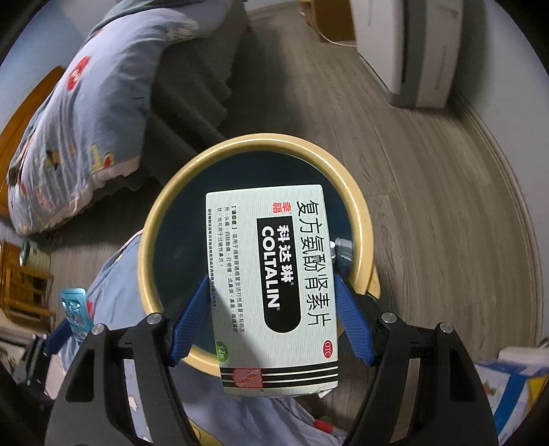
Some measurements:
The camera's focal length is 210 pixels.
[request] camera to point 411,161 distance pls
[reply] 0.443 m
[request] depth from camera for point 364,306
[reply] 0.084 m
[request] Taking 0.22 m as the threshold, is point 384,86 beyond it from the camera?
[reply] Yep
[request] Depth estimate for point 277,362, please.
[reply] 0.101 m
